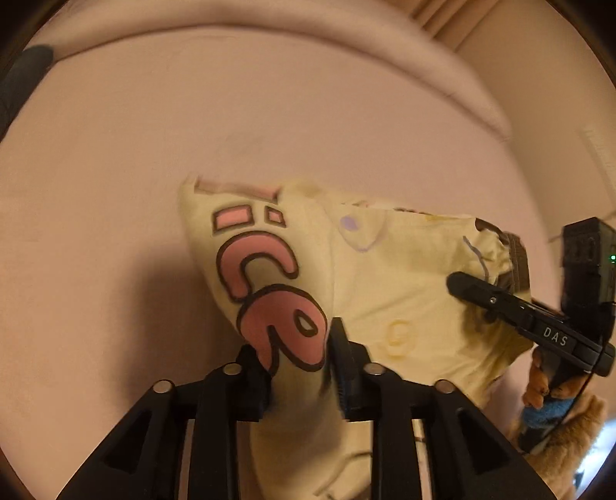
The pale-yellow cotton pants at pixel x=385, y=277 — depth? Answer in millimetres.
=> approximately 158 mm
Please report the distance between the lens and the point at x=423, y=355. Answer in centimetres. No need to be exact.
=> approximately 15 cm
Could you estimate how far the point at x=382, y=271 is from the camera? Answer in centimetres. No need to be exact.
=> approximately 16 cm
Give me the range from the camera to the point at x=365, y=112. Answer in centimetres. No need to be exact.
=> approximately 24 cm
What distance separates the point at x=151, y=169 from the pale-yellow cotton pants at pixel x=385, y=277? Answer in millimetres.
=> approximately 182 mm
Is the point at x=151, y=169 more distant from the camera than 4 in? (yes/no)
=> yes
